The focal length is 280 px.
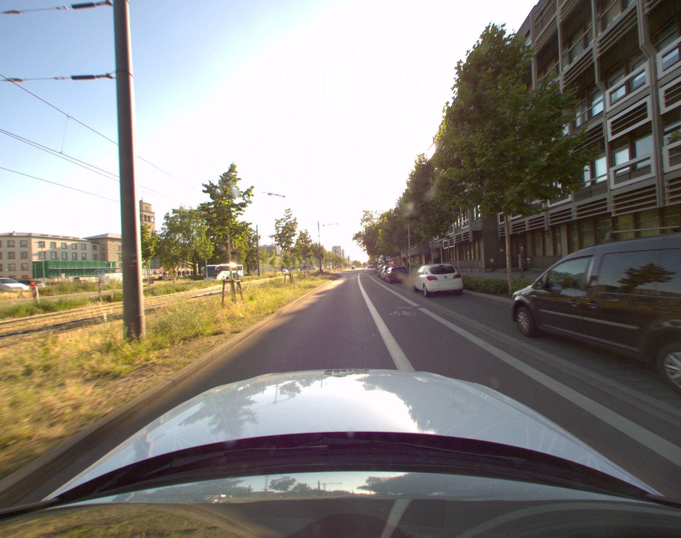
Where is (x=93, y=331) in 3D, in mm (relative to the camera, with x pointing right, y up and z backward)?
(-6659, -1655, -7514)

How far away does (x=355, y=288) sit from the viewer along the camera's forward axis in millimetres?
20466

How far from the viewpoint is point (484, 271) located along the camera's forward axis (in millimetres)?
27230

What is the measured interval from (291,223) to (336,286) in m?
6.37

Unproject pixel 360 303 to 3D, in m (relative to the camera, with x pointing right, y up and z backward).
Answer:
(0.82, -1.44, -11.50)

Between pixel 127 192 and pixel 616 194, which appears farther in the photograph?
pixel 616 194

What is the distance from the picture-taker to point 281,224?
21.8 meters

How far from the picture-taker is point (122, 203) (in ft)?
18.9

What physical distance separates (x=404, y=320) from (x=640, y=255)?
4.97 meters

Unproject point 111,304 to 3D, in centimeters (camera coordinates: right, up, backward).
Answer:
(-1304, -199, -1583)

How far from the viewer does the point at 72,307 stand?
13829mm

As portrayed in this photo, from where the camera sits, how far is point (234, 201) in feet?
34.6

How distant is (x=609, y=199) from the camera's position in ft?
47.2

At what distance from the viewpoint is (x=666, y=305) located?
122 inches

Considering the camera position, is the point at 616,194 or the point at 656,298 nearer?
the point at 656,298

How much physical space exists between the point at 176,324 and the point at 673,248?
8576 millimetres

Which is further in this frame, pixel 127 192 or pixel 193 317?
pixel 193 317

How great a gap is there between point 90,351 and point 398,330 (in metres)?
6.11

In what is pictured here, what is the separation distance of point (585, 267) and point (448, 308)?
5558 millimetres

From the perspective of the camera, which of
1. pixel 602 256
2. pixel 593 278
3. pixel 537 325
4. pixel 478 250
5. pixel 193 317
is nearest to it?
pixel 602 256

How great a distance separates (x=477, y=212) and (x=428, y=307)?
4.22m

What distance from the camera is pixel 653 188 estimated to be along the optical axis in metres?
12.0

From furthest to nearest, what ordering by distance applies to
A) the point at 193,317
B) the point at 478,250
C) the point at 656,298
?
the point at 478,250 > the point at 193,317 > the point at 656,298
